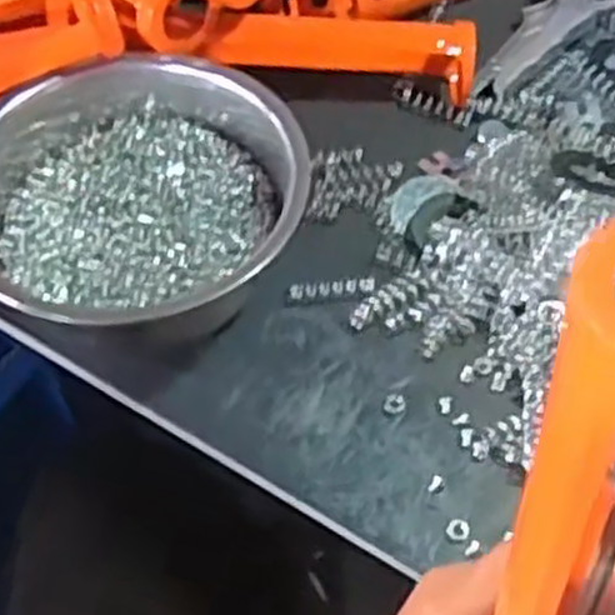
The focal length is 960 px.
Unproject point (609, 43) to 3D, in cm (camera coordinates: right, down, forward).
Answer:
(20.6, -18.0, 65.8)

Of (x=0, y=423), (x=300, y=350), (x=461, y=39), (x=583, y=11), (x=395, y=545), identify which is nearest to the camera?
(x=395, y=545)

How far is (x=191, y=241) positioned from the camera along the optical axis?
544 mm

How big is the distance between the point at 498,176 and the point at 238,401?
8.06 inches

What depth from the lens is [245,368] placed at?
0.520 m

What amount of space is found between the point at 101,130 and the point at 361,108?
170 millimetres

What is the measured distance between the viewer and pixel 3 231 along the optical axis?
1.746ft

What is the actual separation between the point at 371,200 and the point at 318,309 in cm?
8.5

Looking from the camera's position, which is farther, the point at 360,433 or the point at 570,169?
the point at 570,169

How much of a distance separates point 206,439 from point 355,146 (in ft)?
0.725

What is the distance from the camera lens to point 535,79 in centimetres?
63.1

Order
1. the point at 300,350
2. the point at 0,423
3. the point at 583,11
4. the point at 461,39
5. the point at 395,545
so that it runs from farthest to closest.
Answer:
the point at 0,423
the point at 583,11
the point at 461,39
the point at 300,350
the point at 395,545

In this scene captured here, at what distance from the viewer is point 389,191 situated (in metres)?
0.586

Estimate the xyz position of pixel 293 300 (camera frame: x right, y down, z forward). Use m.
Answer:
(-0.008, -0.004, 0.542)

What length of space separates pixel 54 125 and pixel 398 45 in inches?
9.01

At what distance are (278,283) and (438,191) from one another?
0.377 ft

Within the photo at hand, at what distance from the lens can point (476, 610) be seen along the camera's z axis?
0.323 metres

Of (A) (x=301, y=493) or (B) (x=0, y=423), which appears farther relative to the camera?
(B) (x=0, y=423)

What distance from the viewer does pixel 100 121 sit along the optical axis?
0.580m

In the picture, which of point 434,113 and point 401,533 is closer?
point 401,533

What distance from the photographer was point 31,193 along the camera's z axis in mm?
545

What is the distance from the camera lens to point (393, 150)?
60.9 centimetres

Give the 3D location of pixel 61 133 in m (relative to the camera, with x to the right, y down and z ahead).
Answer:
(-0.148, -0.105, 0.578)
